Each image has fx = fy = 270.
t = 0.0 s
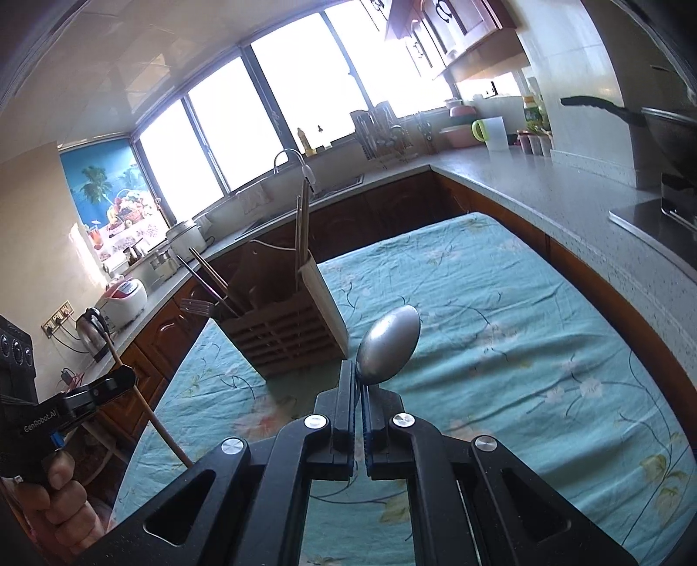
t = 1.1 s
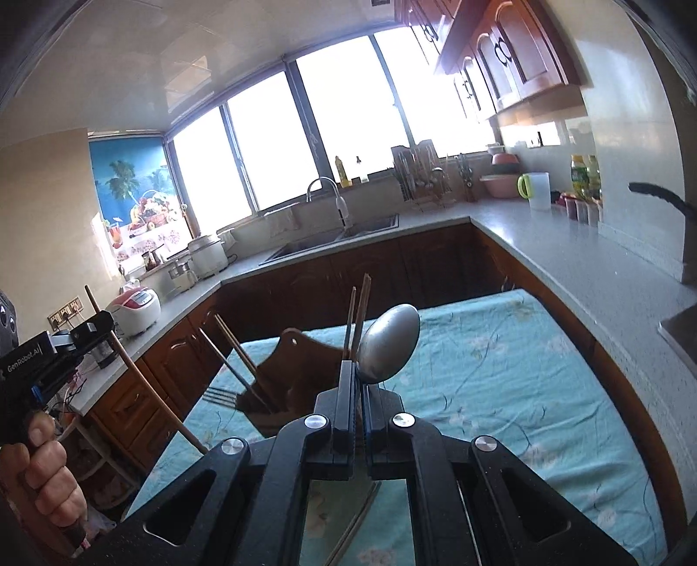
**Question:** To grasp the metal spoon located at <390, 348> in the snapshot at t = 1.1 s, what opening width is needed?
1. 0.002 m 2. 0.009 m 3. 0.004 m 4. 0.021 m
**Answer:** 4. 0.021 m

